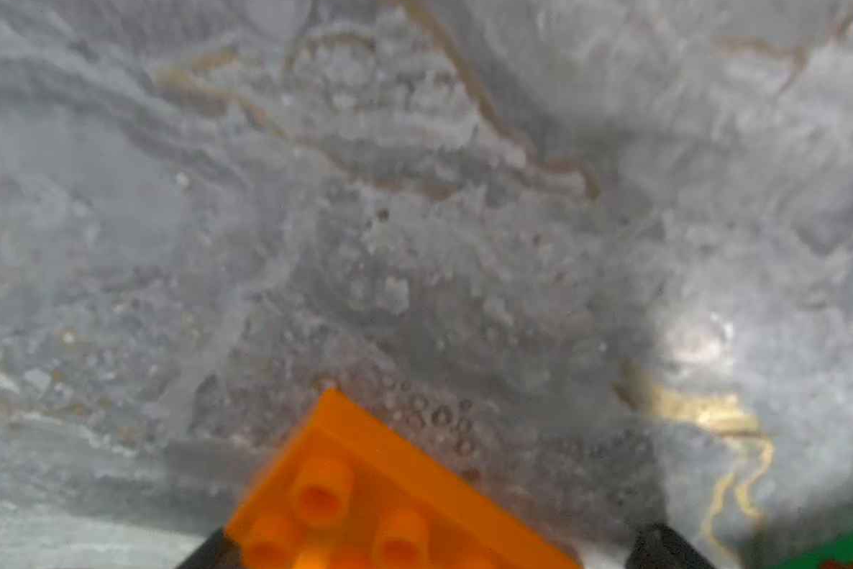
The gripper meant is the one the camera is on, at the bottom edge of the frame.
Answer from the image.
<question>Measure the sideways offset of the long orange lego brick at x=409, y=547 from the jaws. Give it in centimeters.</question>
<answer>0.6 cm left</answer>
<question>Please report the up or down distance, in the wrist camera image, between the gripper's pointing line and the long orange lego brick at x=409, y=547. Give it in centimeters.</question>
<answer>1.5 cm up</answer>
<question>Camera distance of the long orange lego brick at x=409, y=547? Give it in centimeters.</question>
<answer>8.1 cm</answer>
